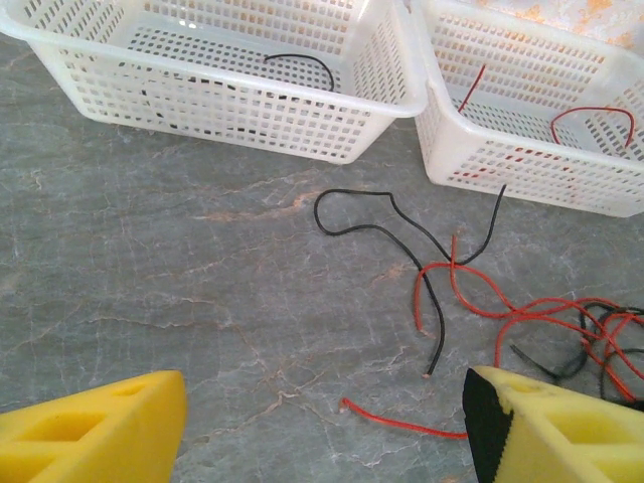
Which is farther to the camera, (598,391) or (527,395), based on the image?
(598,391)

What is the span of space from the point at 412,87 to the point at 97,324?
12.72 inches

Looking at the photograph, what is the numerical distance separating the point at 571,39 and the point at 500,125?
14.1 cm

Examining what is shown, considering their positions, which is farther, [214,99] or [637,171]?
[637,171]

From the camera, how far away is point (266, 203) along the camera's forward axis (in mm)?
374

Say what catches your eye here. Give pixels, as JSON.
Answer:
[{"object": "black cable", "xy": [362, 192]}]

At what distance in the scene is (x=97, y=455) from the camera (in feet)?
0.202

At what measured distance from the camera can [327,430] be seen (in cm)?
27.4

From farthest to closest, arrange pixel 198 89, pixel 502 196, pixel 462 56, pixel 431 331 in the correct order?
1. pixel 462 56
2. pixel 502 196
3. pixel 431 331
4. pixel 198 89

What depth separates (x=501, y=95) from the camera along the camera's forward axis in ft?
1.873

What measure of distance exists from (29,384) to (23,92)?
11.43 inches

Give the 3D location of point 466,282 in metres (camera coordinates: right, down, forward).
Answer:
(0.143, 0.038, 0.379)

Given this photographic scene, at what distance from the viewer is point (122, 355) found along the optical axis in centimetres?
27.0

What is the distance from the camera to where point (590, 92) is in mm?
570

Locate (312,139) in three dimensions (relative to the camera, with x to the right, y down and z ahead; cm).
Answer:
(-0.4, -9.8, 37.7)

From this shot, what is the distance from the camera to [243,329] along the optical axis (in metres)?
0.301

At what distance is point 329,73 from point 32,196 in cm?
35.6

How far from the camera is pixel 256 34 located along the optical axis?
0.506m
